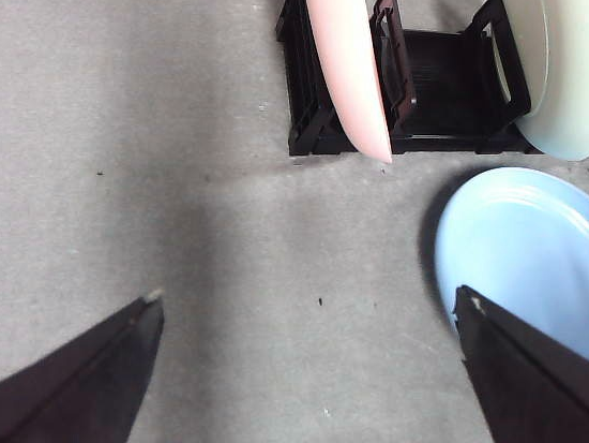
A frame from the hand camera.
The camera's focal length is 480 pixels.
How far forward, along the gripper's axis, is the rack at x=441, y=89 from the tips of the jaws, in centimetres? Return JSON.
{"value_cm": 34.1}

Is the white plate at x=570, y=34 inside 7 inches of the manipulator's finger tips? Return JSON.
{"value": false}

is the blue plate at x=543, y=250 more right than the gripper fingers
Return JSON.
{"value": true}

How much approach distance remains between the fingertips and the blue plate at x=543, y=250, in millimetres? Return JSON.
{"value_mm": 268}

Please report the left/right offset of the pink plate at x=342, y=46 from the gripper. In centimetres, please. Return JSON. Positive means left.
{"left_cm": -1.6}

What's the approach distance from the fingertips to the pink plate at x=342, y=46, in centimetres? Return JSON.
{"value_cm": 15.5}

